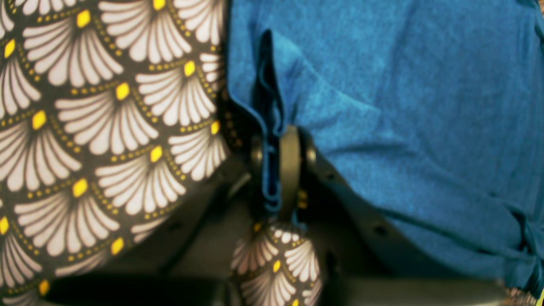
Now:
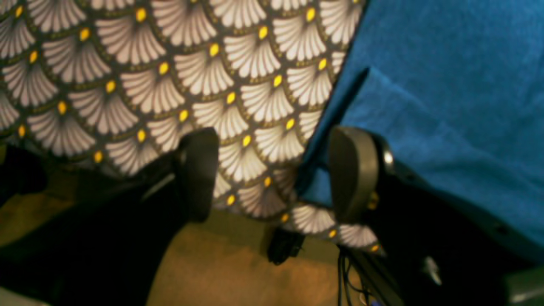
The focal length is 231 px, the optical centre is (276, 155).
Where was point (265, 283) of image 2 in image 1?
out of view
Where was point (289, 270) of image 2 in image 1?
out of view
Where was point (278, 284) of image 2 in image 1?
out of view
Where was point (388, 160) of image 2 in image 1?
on the gripper
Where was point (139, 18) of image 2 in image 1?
out of view
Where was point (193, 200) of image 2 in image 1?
on the gripper
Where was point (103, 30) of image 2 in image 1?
out of view
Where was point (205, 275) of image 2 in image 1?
out of view
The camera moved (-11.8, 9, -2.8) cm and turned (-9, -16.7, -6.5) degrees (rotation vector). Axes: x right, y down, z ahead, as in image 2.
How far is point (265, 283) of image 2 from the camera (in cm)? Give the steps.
In image 1: out of view, so can't triangulate
Estimated depth: about 107.0 cm
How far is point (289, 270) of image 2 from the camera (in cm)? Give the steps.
In image 1: out of view, so can't triangulate
Estimated depth: about 107.3 cm
